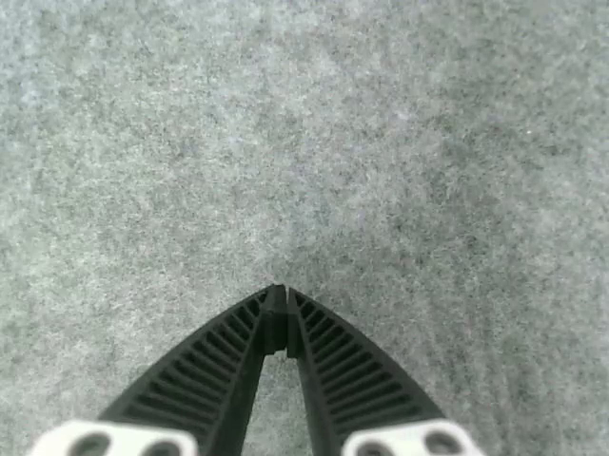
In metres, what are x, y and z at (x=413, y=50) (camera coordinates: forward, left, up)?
(0.140, -0.032, 0.058)

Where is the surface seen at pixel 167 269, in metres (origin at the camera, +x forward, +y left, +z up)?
(0.136, 0.046, -0.013)

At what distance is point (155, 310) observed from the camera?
134 millimetres

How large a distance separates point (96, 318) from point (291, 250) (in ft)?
0.21

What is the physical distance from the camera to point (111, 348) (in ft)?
0.44

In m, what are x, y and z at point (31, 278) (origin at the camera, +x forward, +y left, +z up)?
(0.138, 0.090, -0.016)

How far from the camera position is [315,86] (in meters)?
0.14

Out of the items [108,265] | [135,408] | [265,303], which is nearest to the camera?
[135,408]

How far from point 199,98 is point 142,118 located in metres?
0.02

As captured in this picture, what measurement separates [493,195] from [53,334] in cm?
14.4

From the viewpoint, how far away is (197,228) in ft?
0.45

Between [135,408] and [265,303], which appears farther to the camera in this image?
[265,303]

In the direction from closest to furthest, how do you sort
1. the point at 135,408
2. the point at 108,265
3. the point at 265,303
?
the point at 135,408, the point at 265,303, the point at 108,265

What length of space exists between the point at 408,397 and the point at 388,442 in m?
0.01

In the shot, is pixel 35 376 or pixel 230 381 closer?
pixel 230 381

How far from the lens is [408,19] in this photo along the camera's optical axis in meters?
0.14

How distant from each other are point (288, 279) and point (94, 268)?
0.204ft

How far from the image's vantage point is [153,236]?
137 mm

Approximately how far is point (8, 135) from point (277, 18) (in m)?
0.10

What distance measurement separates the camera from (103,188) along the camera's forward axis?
140 mm

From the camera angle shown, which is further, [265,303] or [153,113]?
[153,113]

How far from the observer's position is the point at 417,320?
0.13 meters

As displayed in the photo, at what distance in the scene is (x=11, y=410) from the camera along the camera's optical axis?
0.435 feet
